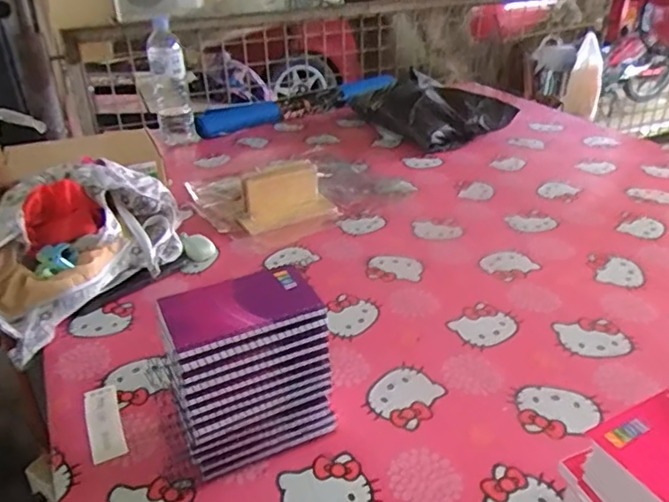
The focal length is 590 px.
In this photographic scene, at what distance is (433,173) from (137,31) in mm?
749

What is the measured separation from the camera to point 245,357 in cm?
49.8

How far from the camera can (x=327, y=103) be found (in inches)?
61.17

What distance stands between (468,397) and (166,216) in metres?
0.492

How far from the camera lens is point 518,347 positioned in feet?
2.239

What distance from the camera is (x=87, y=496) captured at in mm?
530

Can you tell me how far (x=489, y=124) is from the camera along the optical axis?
4.290 feet

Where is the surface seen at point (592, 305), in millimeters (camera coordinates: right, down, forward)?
(325, 69, 749)

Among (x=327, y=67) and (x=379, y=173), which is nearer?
(x=379, y=173)

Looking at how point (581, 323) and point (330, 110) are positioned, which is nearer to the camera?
point (581, 323)

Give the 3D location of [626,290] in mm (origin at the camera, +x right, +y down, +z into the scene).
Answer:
(384, 52, 782)

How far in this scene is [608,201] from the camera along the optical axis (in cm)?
101.5

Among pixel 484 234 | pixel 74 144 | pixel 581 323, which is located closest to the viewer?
pixel 581 323

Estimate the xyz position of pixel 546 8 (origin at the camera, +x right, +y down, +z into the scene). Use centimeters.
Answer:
(70.5, -80.6, 197.5)

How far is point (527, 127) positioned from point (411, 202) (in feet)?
1.444

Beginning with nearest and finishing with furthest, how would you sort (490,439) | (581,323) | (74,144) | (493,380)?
(490,439) < (493,380) < (581,323) < (74,144)

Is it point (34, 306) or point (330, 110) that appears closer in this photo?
point (34, 306)

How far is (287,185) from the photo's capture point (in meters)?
0.974

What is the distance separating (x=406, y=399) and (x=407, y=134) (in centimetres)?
80.0

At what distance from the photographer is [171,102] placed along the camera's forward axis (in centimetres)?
139.6

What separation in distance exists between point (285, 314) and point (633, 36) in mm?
1870

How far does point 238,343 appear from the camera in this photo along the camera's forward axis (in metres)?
0.489

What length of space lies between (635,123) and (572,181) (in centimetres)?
140.0
